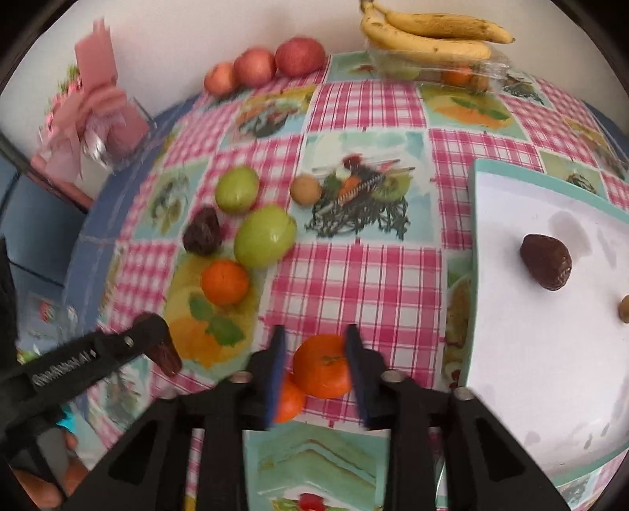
How far does the camera sit from pixel (392, 158)? Answer in cm. Leave out the unit.
18.6
Distance from pixel (205, 229) to pixel (318, 250)? Answer in cm. Leave out the unit.
9.5
Can you tell me which is farther away, pixel (205, 229) or pixel (302, 397)?
pixel (205, 229)
